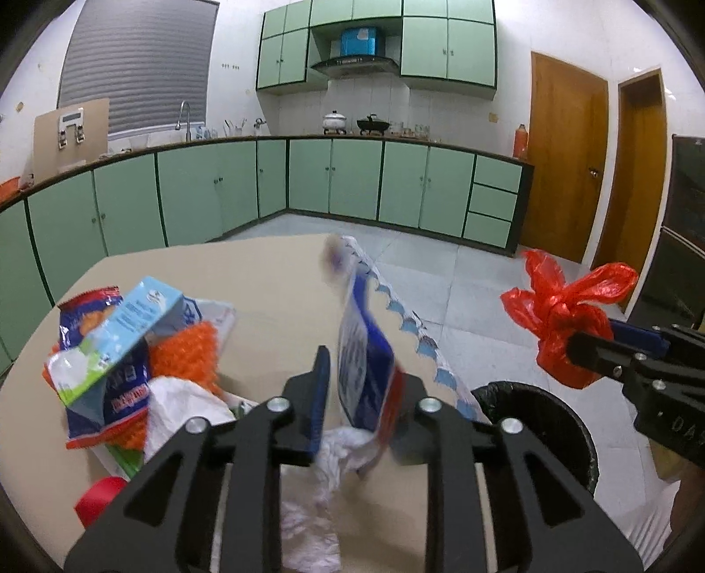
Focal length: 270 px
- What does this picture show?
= Black robot grippers are at work around a table littered with packaging, with a red plastic bag held at the right and a curved kitchen counter in the background.
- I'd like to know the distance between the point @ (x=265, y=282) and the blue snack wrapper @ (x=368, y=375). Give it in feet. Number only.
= 0.9
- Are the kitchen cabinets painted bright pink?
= No, they're green.
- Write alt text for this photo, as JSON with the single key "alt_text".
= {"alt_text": "Black robot grippers over a table piled with wrappers and crumpled tissue in a kitchen with green cabinets"}
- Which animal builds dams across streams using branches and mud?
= The beaver
